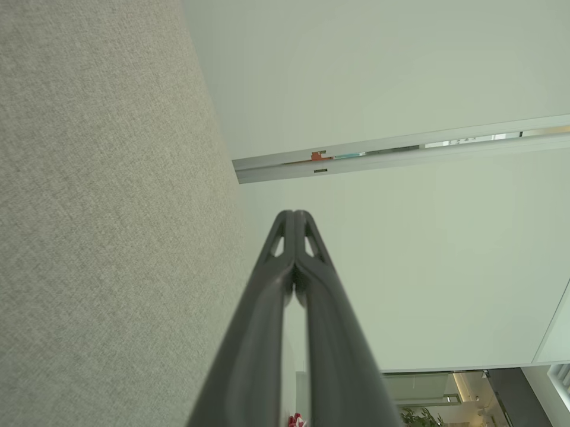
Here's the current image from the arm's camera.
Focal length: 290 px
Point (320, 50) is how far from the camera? 0.611 m
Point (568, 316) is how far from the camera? 1.003 m
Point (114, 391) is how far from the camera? 0.185 m
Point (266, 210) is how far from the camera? 0.856 m
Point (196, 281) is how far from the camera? 0.287 m
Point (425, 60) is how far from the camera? 0.600 m
